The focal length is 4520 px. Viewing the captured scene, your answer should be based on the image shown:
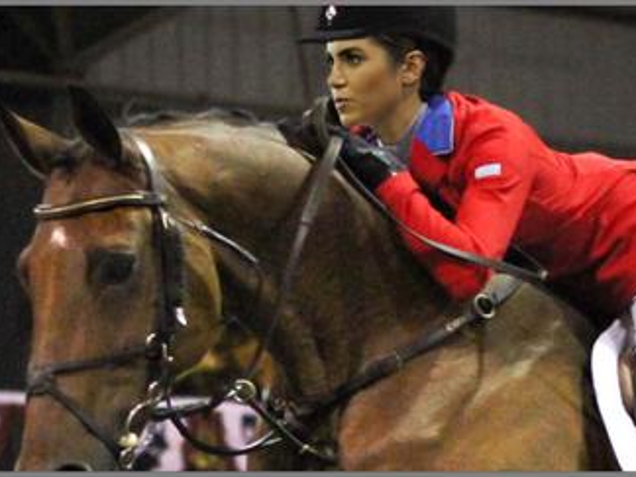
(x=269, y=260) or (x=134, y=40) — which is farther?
(x=134, y=40)

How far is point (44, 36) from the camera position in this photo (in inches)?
946

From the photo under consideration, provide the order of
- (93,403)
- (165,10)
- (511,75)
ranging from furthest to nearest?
(511,75) > (165,10) > (93,403)

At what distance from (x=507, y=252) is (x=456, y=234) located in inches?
23.0

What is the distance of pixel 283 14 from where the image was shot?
2673 centimetres

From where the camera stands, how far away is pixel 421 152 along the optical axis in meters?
7.68

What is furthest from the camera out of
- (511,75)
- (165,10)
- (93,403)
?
(511,75)

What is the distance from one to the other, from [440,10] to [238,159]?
0.71m

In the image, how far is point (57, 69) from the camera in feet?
78.3

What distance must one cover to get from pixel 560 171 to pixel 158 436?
1397 cm

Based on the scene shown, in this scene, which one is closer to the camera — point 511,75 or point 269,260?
point 269,260

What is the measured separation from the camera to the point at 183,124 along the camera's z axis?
7.70 m

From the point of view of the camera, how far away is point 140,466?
2125cm

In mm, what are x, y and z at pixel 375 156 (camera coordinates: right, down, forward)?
(98, -139, 7628)

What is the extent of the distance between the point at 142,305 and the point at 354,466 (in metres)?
0.52

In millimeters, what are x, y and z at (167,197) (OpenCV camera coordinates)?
(-242, -66, 7287)

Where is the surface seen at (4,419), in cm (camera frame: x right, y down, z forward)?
(-144, 83, 2080)

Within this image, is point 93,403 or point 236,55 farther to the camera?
point 236,55

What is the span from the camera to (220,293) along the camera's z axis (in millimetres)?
7497

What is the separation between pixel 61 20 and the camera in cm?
2392

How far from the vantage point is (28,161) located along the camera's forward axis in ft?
24.2

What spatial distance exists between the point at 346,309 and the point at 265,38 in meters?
18.9

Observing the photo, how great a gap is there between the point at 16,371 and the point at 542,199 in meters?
16.1
